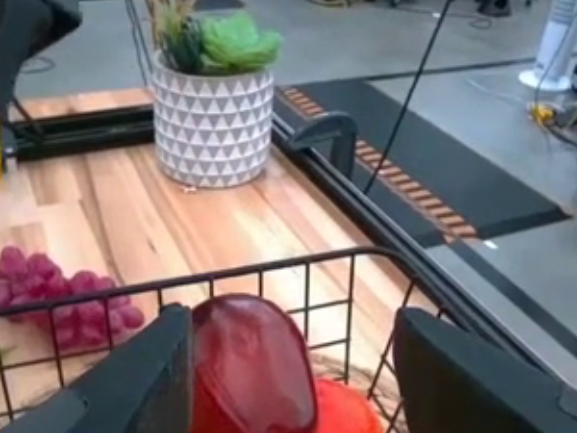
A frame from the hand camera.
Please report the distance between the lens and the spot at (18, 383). Its depth is about 16.8 in.
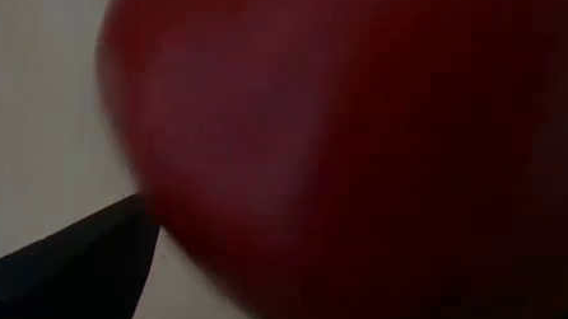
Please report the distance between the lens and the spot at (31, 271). Its depth is about 2.5 in.
